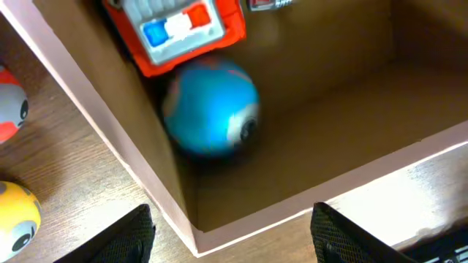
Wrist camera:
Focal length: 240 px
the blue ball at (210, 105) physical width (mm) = 57
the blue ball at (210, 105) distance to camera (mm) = 131
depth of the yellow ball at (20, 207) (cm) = 17
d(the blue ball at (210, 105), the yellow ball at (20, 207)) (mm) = 161
